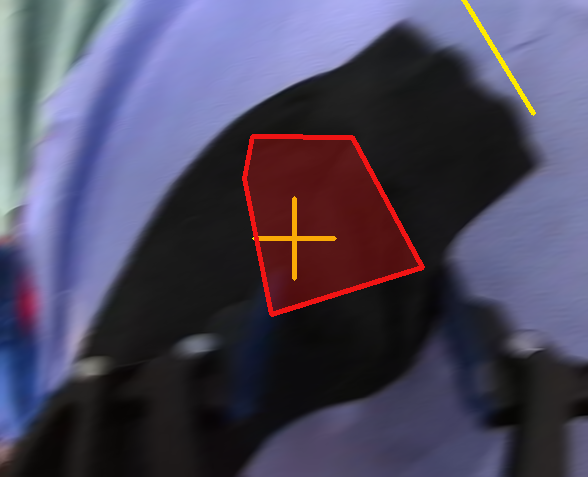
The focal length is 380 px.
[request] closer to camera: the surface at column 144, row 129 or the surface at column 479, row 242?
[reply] Closer: the surface at column 479, row 242
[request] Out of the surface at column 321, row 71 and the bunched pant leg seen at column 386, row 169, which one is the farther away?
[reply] the surface at column 321, row 71
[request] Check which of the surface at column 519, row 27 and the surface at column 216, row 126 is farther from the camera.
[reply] The surface at column 216, row 126 is the farther one.
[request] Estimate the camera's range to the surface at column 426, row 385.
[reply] That's 0.128 m.
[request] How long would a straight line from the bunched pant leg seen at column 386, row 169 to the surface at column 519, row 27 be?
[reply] Approximately 0.081 m.
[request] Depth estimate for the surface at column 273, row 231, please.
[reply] The camera is 0.146 m from the surface at column 273, row 231.
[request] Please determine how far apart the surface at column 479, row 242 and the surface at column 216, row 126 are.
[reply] I'd say 0.140 m.
